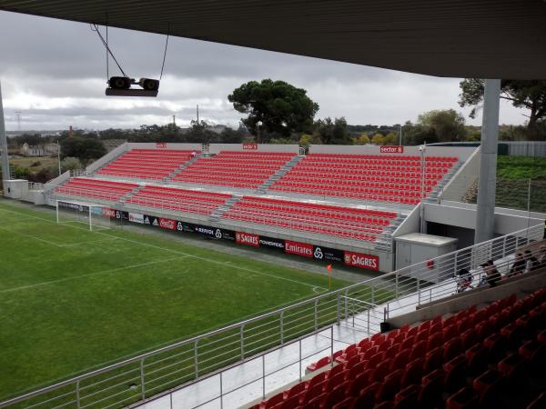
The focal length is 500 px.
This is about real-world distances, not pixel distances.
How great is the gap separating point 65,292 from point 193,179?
743 inches

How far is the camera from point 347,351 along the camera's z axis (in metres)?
8.43

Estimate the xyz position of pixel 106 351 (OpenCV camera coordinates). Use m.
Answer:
(-3.86, 3.40, 11.58)

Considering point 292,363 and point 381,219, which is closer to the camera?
point 292,363

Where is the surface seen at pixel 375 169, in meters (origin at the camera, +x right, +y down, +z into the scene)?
(5.52, -1.89, 27.00)

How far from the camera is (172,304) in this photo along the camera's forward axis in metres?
15.0

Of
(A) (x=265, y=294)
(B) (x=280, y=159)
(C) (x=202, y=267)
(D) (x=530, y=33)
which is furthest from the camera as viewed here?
(B) (x=280, y=159)

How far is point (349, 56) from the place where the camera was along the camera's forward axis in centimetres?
990

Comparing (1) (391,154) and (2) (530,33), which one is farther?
(1) (391,154)

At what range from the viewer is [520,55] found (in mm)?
9336

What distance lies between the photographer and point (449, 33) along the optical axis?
765 cm

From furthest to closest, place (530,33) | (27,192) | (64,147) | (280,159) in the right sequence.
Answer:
(64,147) > (27,192) > (280,159) > (530,33)

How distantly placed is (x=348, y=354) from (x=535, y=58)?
262 inches

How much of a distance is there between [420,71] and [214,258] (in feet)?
39.2

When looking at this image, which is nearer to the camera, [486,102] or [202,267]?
[486,102]

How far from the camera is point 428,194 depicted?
22750mm

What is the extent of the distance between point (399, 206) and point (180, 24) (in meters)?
17.5

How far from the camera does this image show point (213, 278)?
58.1 ft

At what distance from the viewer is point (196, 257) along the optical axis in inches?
821

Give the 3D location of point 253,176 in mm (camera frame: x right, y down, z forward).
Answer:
(-1228, -1742, 31438)

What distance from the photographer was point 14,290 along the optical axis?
644 inches

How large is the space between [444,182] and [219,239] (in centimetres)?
1110

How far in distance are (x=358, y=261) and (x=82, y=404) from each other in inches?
498
